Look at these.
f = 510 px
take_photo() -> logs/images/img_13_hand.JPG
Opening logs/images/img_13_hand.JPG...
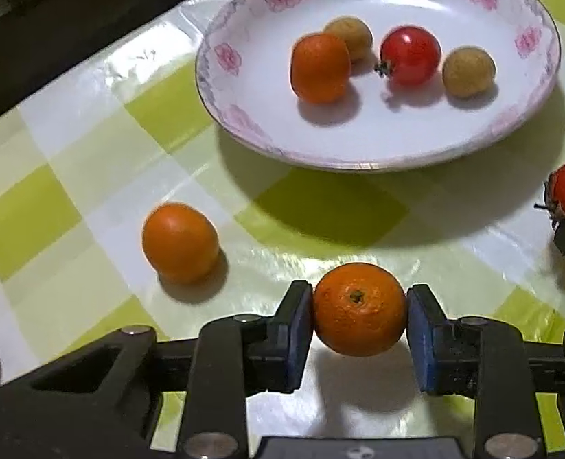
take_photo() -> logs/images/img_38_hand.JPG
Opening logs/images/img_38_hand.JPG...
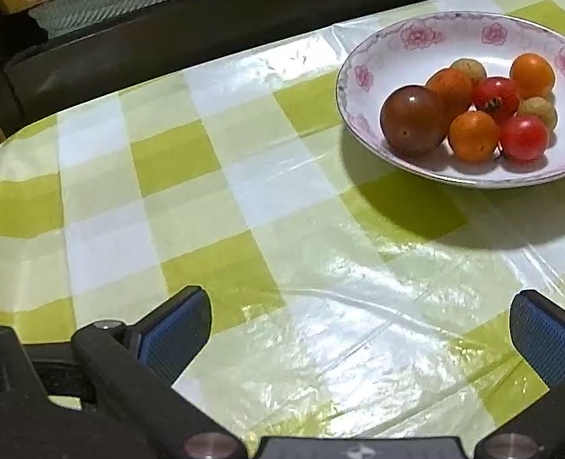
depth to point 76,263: 29 cm
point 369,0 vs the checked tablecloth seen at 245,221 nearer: the checked tablecloth seen at 245,221
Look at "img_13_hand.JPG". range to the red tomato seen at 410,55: 23 cm
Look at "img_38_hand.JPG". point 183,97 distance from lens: 38 cm
